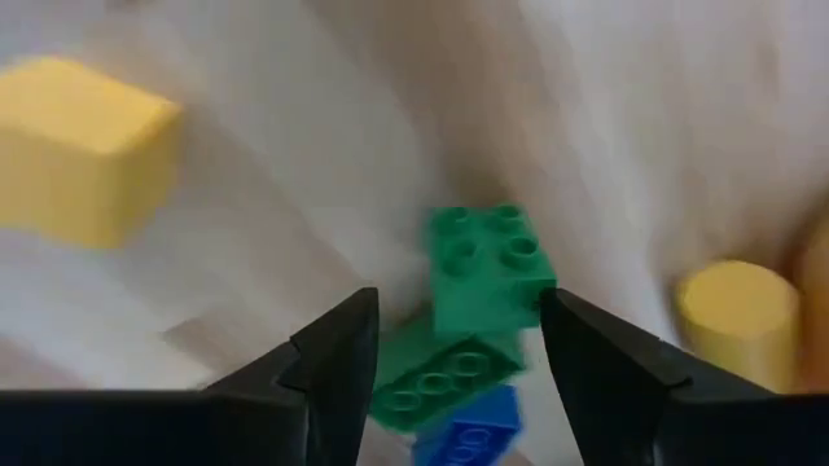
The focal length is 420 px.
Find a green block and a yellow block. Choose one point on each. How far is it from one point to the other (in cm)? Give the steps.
Green block: at (492, 268), depth ≈ 11.2 cm
Yellow block: at (84, 149), depth ≈ 8.8 cm
Gap across the image ≈ 9.5 cm
Depth gap = 11.2 − 8.8 = 2.4 cm
Straight-line distance = √(gap across the image² + depth gap²) = √(9.5² + 2.4²) = 9.8 cm
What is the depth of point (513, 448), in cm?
23.7
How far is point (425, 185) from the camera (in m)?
0.128
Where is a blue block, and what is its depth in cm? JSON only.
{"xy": [472, 426], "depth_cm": 16.7}
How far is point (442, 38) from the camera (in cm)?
10.1
